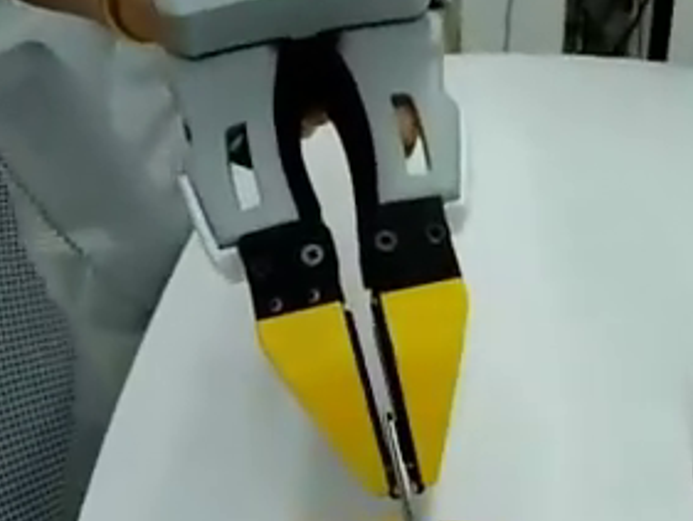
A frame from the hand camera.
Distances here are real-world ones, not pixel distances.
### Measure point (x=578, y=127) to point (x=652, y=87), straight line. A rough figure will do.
13cm

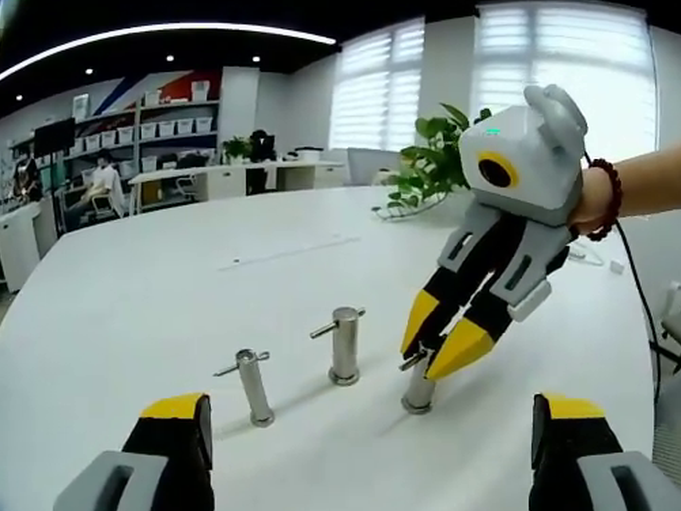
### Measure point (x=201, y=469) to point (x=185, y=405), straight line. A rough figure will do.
3cm

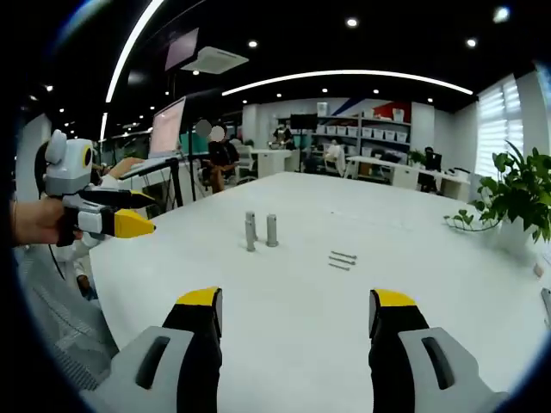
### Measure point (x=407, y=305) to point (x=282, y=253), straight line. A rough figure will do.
22cm

